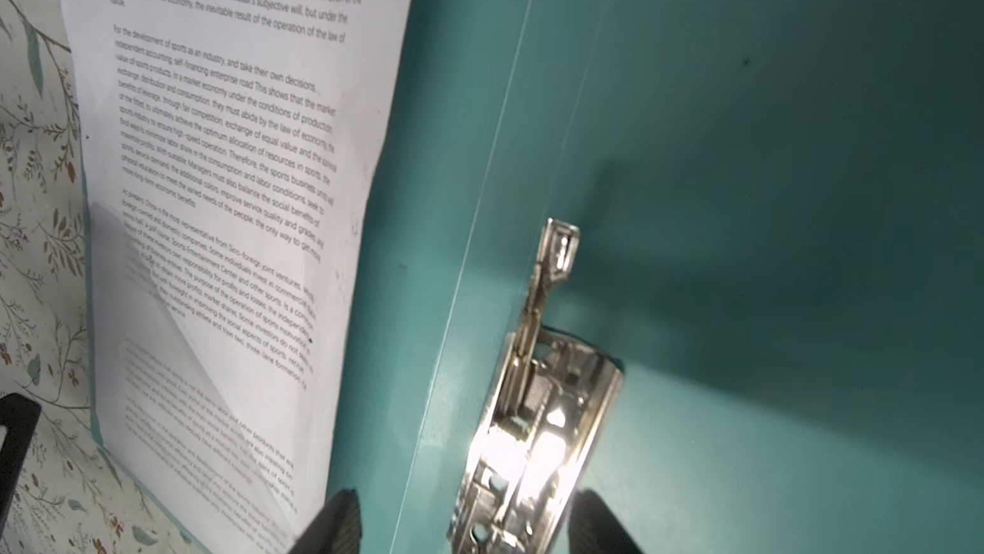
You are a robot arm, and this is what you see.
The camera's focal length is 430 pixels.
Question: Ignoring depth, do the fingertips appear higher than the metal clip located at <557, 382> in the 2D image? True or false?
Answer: False.

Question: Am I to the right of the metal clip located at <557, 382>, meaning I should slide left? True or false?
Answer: false

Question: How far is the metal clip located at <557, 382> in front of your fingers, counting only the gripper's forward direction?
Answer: 0.039 meters ahead.

